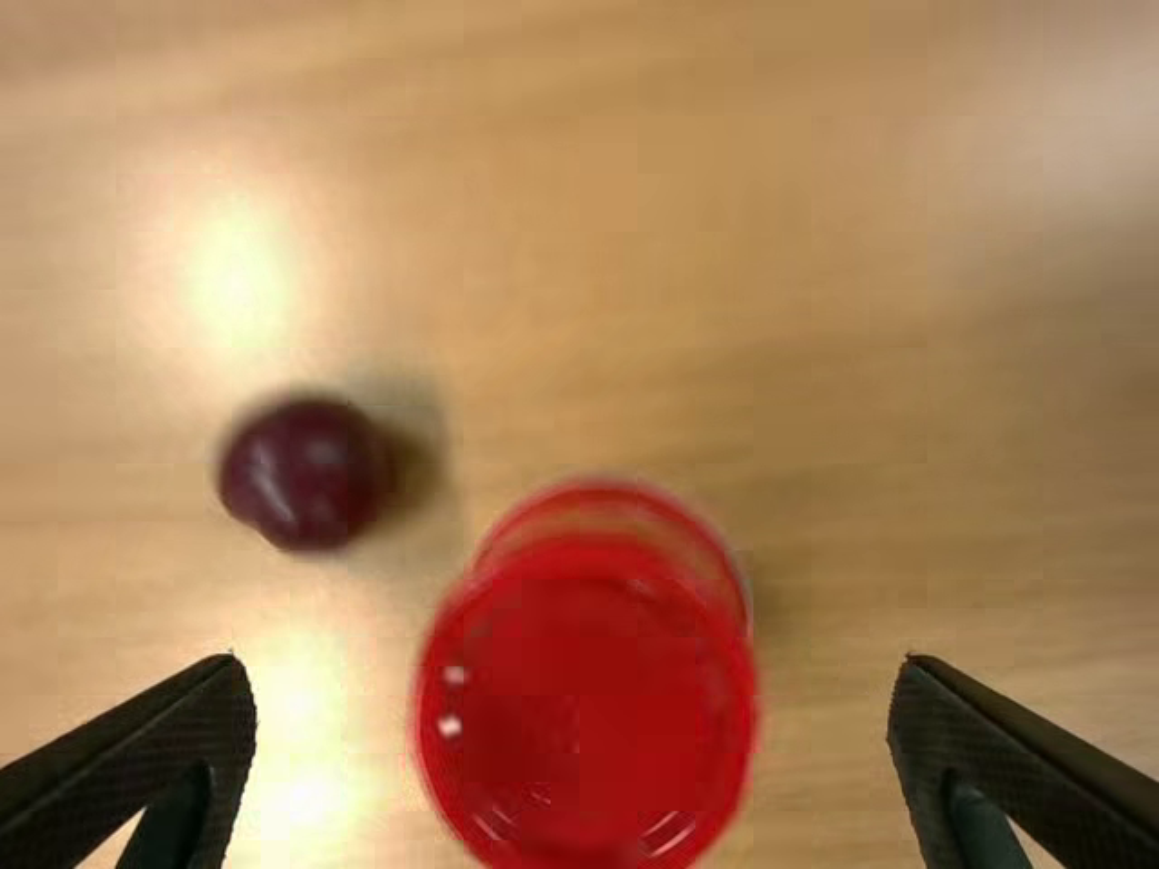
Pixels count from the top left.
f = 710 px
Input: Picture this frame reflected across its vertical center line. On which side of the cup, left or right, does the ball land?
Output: right
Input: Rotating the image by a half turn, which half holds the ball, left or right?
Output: right
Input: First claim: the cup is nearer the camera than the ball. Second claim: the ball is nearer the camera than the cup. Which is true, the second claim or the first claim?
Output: the first claim
